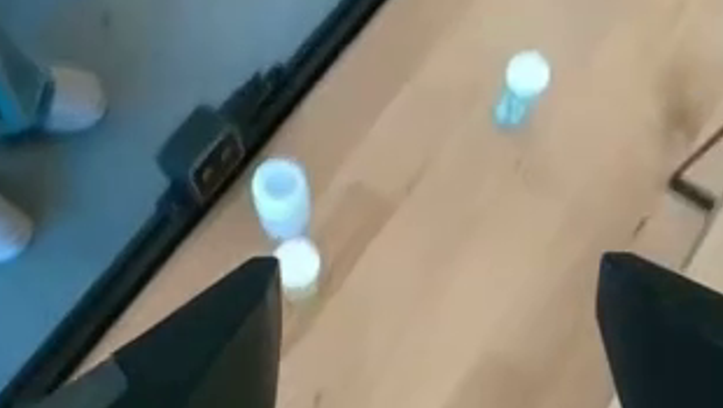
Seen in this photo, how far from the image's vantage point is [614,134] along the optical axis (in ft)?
1.711

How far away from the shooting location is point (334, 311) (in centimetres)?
47.8

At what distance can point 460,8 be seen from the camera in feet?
1.814

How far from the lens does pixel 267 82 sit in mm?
507

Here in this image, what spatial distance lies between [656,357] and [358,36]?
18.87 inches

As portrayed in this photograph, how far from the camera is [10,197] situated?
52.76 inches

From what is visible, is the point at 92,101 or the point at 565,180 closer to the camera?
the point at 565,180

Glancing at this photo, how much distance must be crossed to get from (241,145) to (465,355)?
0.193m

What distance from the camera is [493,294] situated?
1.585 ft

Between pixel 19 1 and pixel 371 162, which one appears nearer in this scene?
pixel 371 162

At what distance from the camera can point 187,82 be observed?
1411 mm

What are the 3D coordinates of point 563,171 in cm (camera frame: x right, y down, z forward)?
(13.7, -2.2, 51.2)

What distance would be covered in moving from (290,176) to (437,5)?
198 mm

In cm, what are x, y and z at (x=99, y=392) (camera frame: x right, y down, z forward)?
(-2.3, 1.6, 6.7)

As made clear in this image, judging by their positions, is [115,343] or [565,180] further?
[565,180]

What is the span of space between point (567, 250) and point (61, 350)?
1.053ft

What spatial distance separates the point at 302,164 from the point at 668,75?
271 millimetres

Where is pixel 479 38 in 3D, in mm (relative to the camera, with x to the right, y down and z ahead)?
(86, -121, 545)

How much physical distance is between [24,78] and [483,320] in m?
1.031

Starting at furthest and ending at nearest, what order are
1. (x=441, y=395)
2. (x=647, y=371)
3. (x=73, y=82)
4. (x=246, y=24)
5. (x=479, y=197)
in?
(x=246, y=24) → (x=73, y=82) → (x=479, y=197) → (x=441, y=395) → (x=647, y=371)

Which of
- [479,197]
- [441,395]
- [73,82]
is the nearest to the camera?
[441,395]

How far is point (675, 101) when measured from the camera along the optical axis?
20.91 inches

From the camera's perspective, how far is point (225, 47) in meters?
1.434
